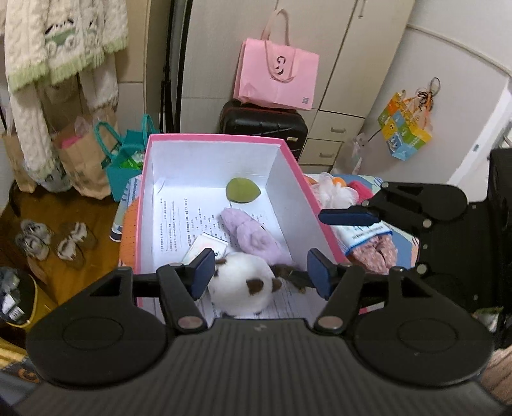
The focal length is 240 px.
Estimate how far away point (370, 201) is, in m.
0.194
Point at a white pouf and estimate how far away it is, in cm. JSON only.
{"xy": [333, 192], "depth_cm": 41.2}
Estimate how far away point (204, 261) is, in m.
0.127
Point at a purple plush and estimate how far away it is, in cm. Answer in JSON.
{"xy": [253, 237], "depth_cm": 28.2}
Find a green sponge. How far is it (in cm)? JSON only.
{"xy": [242, 189], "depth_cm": 38.8}
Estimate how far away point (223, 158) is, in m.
0.364
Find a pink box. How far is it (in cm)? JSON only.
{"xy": [290, 154], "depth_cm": 34.6}
